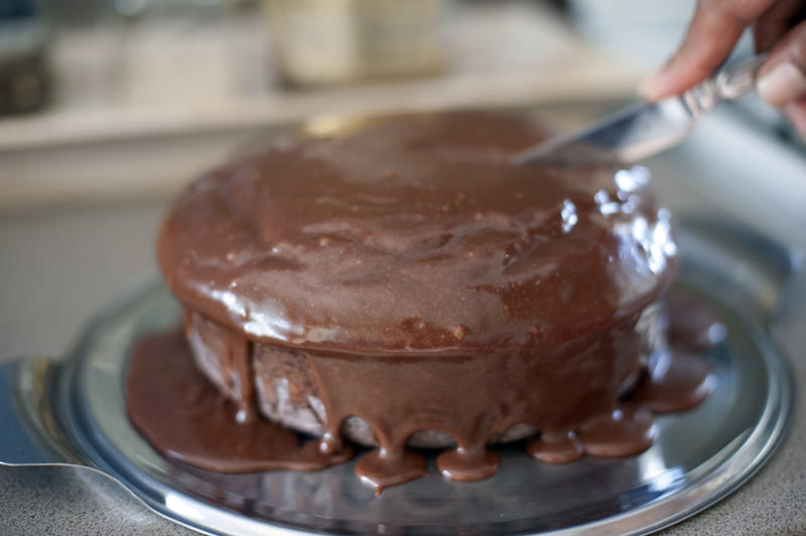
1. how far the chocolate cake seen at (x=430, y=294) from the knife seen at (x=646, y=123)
The segment joining the chocolate cake seen at (x=430, y=294) and the knife seen at (x=646, y=123) has a length of 0.163m.
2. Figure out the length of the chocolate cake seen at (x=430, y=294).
The longest measurement of the chocolate cake seen at (x=430, y=294) is around 0.246m.
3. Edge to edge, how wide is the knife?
Measured across, the knife comes to 0.025m.
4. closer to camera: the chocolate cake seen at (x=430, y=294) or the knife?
Of the chocolate cake seen at (x=430, y=294) and the knife, the camera is closer to the chocolate cake.
